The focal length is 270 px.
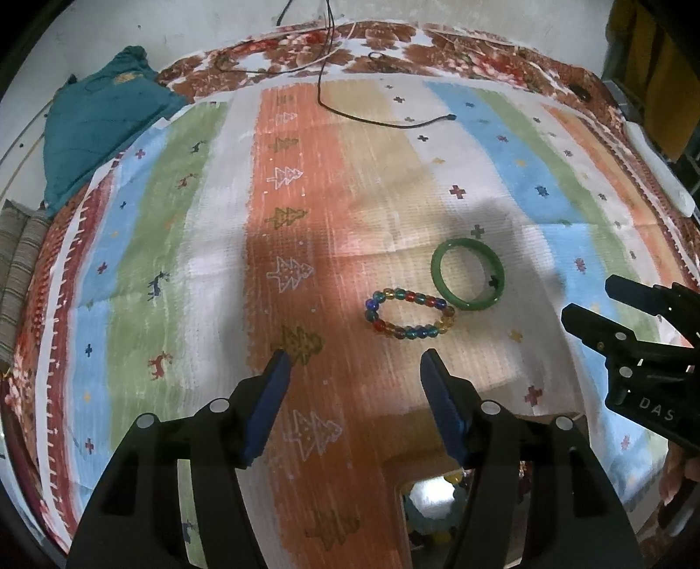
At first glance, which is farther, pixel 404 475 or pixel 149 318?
pixel 149 318

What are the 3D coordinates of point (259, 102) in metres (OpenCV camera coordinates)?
(-0.166, -0.325, 0.366)

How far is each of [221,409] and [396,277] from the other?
19.1cm

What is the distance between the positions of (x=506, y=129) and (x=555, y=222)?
0.708ft

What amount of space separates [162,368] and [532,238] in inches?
15.64

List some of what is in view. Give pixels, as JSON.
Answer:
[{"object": "black cable", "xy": [385, 124]}, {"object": "multicoloured bead bracelet", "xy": [409, 313]}, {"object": "teal cushion", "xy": [96, 127]}, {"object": "green bangle", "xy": [467, 274]}]

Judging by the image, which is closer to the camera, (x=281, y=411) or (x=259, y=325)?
(x=281, y=411)

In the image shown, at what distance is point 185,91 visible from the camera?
0.414 meters

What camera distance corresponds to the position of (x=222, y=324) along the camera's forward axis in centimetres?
21.0

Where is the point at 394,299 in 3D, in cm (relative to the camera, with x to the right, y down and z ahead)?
(3.4, 0.9, 22.7)

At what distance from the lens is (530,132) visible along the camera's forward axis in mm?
365

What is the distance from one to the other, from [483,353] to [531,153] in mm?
349

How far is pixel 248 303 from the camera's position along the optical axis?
219mm

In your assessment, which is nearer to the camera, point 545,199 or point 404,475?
point 404,475

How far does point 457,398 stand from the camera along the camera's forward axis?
0.077 meters

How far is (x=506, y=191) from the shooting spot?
0.283m

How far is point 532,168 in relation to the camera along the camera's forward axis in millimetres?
308

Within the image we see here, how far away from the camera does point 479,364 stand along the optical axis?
20.3 centimetres
